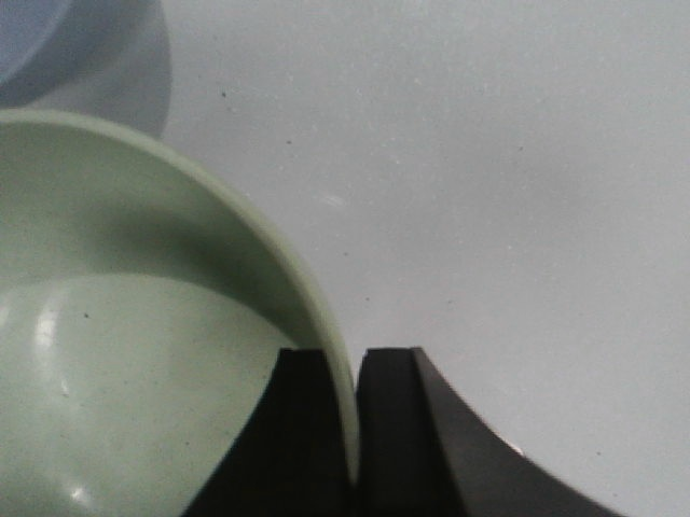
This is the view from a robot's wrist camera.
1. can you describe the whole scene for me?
a pale green, rounded bowl sits on the left, partly cut off by the frame, with a bit of a bluish curved object behind it in the top left. dark gripper fingers come up from the bottom, one on each side of the bowl's rim. the rest is a mostly empty light grey surface with small dark specks.
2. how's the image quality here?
it's a bit soft and low-res, with muted lighting and some small shiny highlights.
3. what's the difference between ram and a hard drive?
ram holds data temporarily while the computer is using it, while a hard drive keeps it stored even when the power is off.
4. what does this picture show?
it's a close-up from above of a pale green bowl on a light grey speckled surface, with dark gripper fingers at the bottom and part of a bluish object in the corner.
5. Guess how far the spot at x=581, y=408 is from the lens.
20.3 cm
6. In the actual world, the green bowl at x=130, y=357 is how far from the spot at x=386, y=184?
11.2 cm
